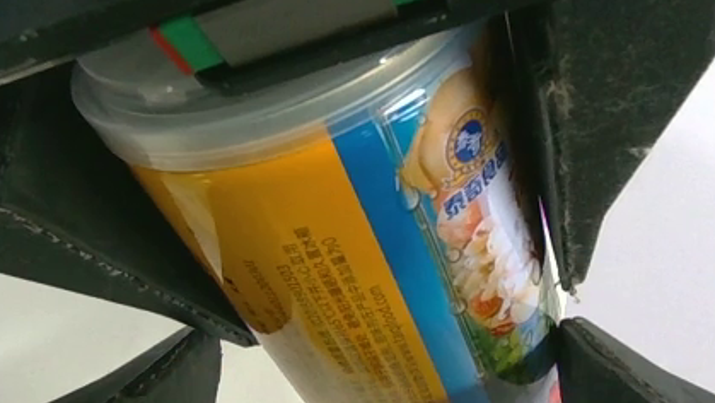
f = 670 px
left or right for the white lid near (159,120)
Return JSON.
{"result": "left"}
